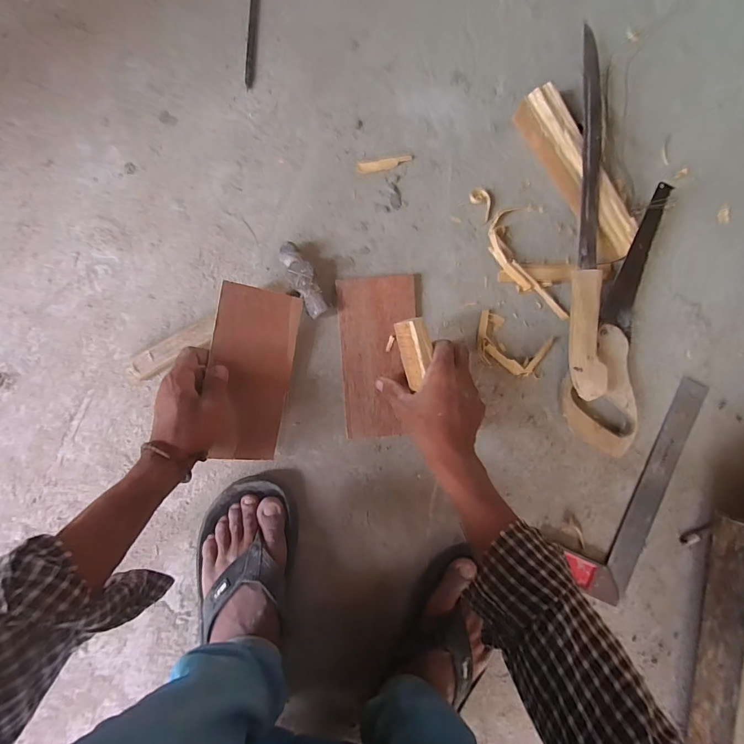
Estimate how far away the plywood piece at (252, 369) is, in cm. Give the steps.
Edges: (263, 289), (233, 459)
Physical size ≈ 19.8 cm
Size in the image = sqrt((263 - 233)^2 + (459 - 289)^2) = 173 px
Focal length ≈ 390 px
Depth = focal length * physical size / size in the image = 390 * 19.8 / 173 = 44.6 cm
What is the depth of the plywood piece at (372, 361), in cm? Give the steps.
Edges: (375, 276), (386, 436)
Physical size ≈ 20.1 cm
Size in the image = sqrt((386 - 375)^2 + (436 - 276)^2) = 160 px
Depth = focal length * physical size / size in the image = 390 * 20.1 / 160 = 49.0 cm
